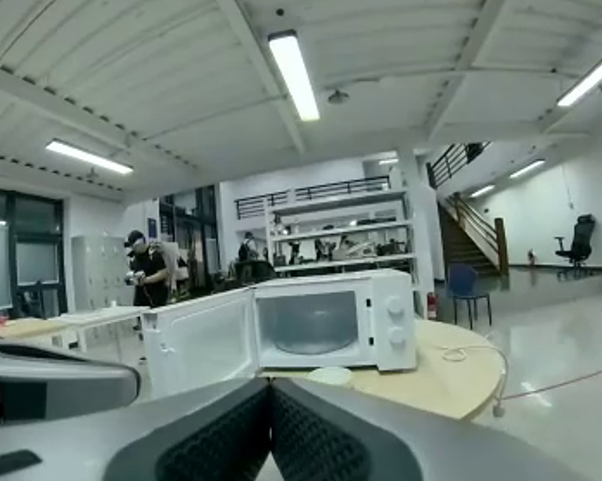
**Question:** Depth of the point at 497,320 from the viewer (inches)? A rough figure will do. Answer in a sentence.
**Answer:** The distance between the lens and the point at 497,320 is 119in.

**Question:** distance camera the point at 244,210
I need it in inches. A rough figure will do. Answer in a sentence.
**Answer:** Seen from the camera, the point at 244,210 lies at a depth of 196in.

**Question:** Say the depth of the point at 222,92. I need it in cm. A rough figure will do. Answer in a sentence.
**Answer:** The range from the camera to the point at 222,92 is 247cm.

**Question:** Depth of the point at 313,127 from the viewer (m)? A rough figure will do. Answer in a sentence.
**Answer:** Along the camera's viewing axis, the point at 313,127 is 3.53m out.

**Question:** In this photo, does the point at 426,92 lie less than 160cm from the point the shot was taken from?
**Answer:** no

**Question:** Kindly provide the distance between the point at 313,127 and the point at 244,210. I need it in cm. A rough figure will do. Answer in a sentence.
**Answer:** Taking depth into account, the point at 313,127 and the point at 244,210 are 218cm apart.

